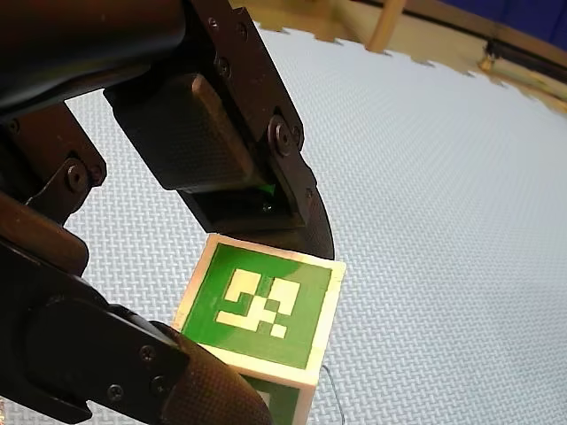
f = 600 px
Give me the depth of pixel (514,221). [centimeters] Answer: 40.3
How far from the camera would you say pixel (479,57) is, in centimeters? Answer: 256.7
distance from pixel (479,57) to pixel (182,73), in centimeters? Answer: 286.4
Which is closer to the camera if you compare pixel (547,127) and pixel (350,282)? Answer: pixel (350,282)
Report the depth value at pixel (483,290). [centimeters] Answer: 33.2
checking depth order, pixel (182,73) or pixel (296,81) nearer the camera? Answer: pixel (182,73)
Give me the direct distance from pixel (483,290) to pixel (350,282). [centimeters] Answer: 9.3
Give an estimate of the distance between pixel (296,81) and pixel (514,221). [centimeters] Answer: 20.5
